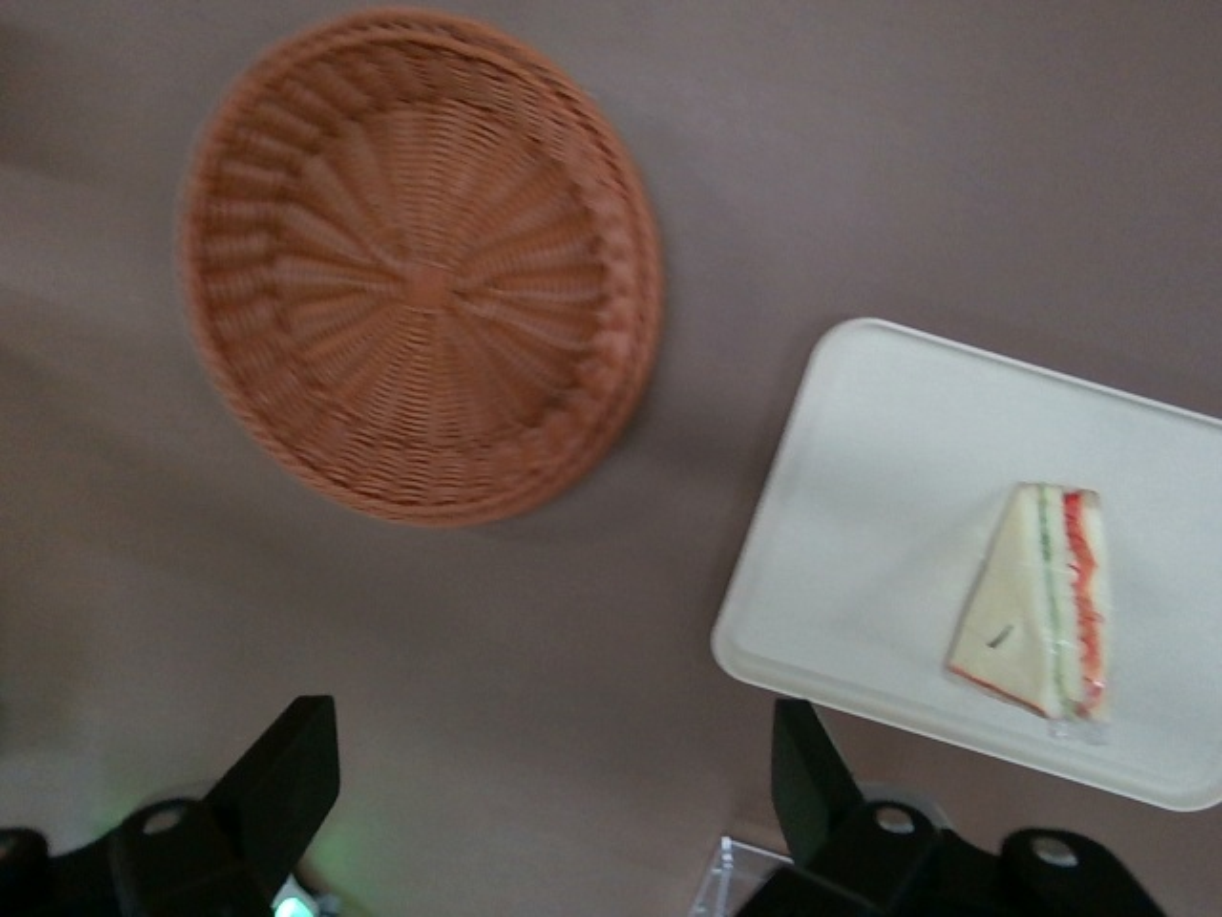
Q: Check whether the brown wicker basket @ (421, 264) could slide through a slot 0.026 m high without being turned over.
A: No.
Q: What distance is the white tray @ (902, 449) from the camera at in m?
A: The camera sees the white tray @ (902, 449) at a depth of 0.478 m.
